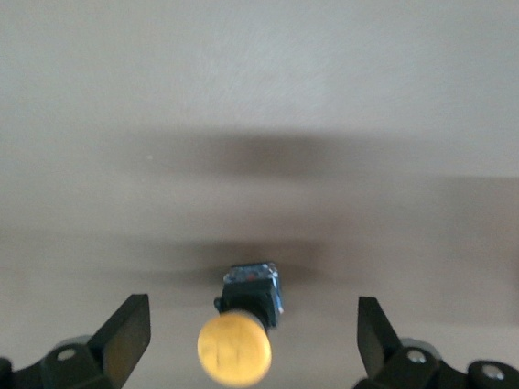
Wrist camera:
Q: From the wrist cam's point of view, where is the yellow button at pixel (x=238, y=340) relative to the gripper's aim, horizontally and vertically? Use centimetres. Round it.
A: Left 1 centimetre, down 2 centimetres.
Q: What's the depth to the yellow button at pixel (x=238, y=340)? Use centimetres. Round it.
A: Approximately 17 centimetres.
